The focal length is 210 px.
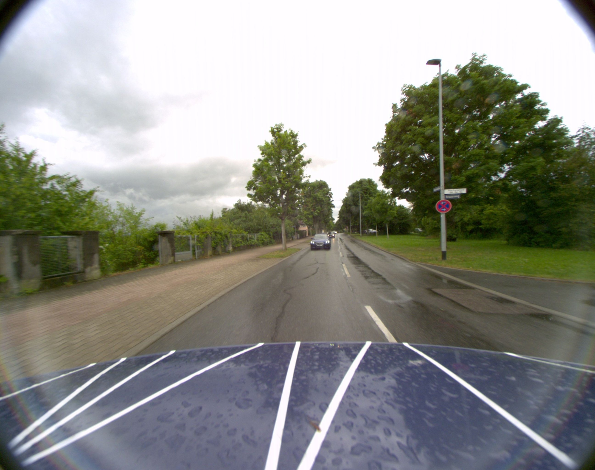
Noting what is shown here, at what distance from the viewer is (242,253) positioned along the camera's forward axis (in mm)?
16915

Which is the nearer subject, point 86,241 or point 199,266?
point 86,241

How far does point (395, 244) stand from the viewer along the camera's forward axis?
61.3ft

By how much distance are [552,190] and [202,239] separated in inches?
826

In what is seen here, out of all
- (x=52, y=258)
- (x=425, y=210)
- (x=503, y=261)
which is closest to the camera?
(x=52, y=258)

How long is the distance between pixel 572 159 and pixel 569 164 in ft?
2.43

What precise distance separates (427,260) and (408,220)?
131 feet

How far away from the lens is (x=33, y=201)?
6.85 meters

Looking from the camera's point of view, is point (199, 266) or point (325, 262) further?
point (325, 262)

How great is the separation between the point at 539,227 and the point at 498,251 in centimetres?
368

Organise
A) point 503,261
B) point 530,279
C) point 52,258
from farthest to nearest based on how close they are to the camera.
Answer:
point 503,261 > point 530,279 > point 52,258

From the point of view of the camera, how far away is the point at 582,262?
7.73 metres

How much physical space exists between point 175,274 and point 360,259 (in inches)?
378

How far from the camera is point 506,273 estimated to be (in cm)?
709

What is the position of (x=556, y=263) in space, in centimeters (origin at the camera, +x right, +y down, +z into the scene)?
(973, 100, 789)

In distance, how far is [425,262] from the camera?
33.5ft

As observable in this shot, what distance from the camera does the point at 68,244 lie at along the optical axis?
6.29 metres

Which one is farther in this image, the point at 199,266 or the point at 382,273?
the point at 199,266

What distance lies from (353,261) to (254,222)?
625 inches

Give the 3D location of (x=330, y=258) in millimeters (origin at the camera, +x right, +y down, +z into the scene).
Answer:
(2070, 1335, 13541)

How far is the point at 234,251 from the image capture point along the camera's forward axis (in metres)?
17.7

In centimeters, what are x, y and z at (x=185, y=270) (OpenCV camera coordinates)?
(-497, 146, 918)

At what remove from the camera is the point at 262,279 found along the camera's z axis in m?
7.78
